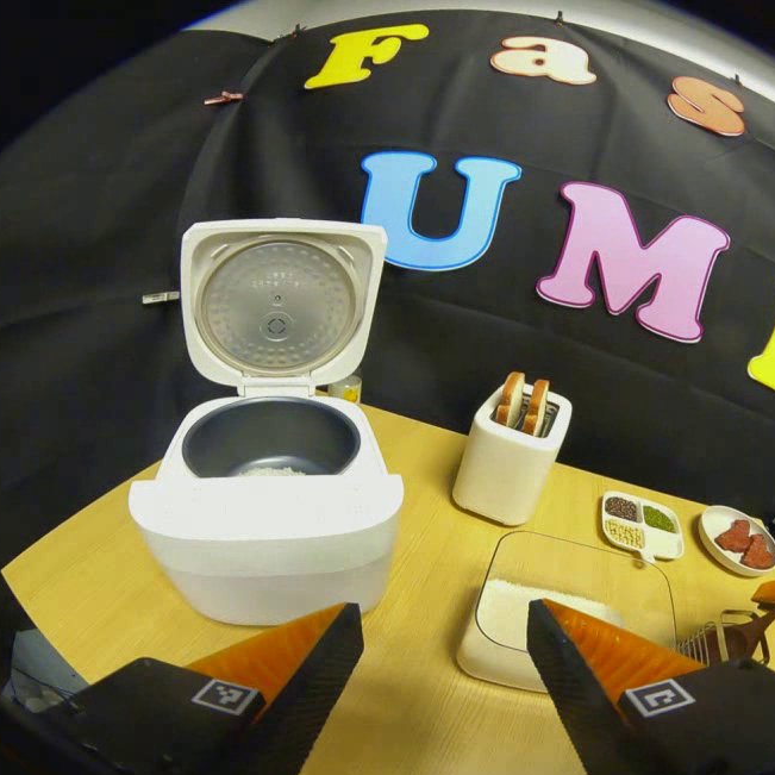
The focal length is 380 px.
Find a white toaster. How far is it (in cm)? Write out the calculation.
Position in the image: (511, 458)
Edge pixels: (468, 436), (551, 466)
Size in pixels = √((551 − 468)² + (466 − 436)²) = 88 px
True size ≈ 11.9 cm
Distance from the camera = focal length × true size ÷ size in pixels = 380 × 11.9 ÷ 88 = 51.4 cm
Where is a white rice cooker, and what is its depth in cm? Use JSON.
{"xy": [267, 536], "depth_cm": 23.1}
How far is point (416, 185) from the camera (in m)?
0.606
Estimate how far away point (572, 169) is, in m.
0.518
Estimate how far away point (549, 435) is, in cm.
49.2
